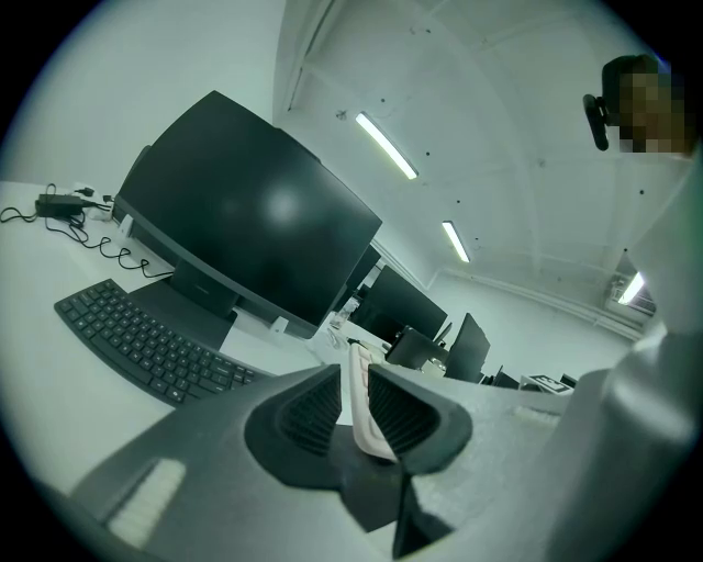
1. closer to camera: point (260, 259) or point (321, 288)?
Point (260, 259).
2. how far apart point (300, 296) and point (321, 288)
47 millimeters.
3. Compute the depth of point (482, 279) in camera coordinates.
2987 millimeters.
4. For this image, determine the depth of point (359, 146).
2357 millimeters.
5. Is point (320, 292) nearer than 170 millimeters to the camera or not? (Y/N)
N.
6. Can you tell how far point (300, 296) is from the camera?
327 millimeters.
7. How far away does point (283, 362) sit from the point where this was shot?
362 millimeters.
